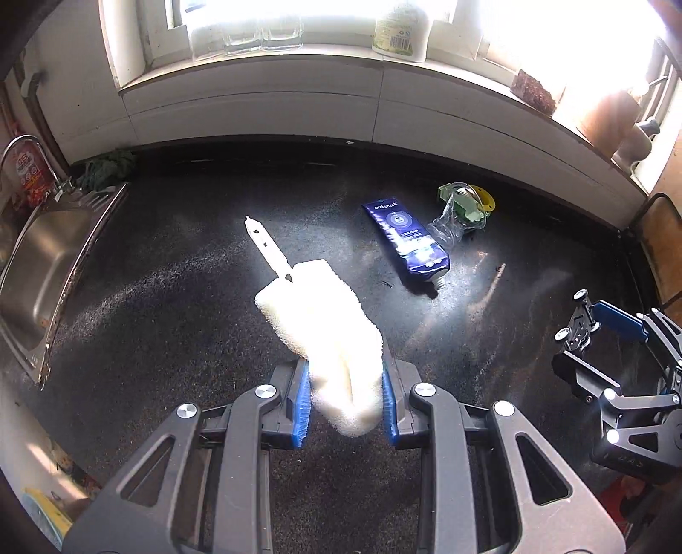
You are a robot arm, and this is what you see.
Tell me if the flat white plastic stem at column 268, row 248 is beyond 30 centimetres from the camera. (Y/N) Answer: N
Tell me if the black speckled countertop at column 170, row 298 is beyond 40 centimetres from the camera. (Y/N) Answer: N
Tell me if the point at column 307, row 65 is beyond 10 centimetres from the camera. (Y/N) Answer: Y
Tell me if the point at column 375, row 66 is beyond 60 centimetres from the camera. (Y/N) Answer: N
Tell me if the point at column 388, row 196 is beyond 80 centimetres from the camera. (Y/N) Answer: N
Tell me if the point at column 177, row 179 is beyond 50 centimetres from the camera. (Y/N) Answer: N
